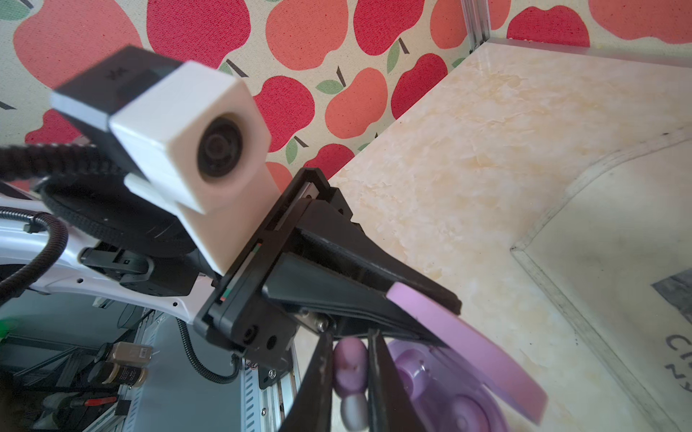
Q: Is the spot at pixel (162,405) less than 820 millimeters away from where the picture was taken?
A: yes
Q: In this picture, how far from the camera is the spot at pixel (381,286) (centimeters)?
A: approximately 10.9 centimeters
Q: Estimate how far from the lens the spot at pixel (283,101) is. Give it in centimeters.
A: approximately 56.5 centimeters
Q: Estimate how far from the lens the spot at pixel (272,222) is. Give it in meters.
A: approximately 0.132 meters
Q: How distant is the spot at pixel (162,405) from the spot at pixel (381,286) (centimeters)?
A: approximately 71.8 centimeters
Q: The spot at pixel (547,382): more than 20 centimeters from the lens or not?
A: yes
